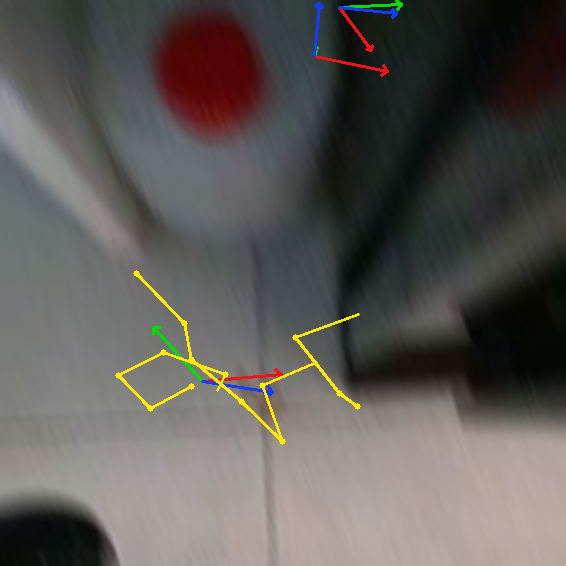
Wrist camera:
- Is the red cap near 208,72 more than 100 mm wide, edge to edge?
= no
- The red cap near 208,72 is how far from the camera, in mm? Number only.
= 401
